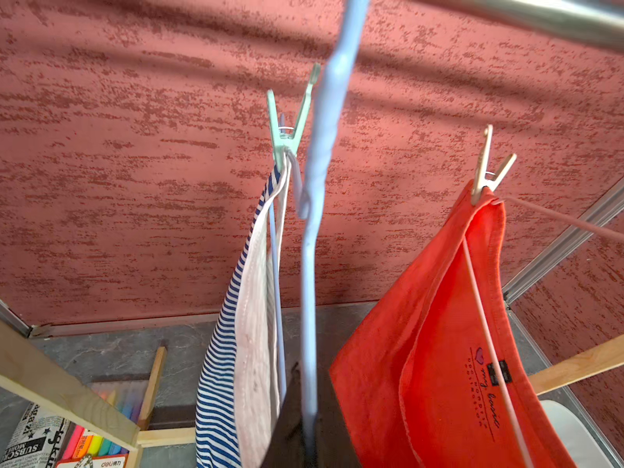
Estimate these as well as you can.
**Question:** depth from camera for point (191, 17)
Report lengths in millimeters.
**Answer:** From where the picture was taken, point (191, 17) is about 240mm away.

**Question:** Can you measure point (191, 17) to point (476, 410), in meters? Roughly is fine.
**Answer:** The distance from point (191, 17) to point (476, 410) is 0.41m.

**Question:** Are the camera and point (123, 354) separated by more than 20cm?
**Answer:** yes

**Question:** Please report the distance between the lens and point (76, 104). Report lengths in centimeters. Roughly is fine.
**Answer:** Point (76, 104) appears at a camera distance of 27cm.

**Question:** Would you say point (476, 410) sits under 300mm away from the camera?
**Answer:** yes

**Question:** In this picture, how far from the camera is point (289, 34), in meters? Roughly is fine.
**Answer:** Point (289, 34) has a depth from the camera of 0.26m.

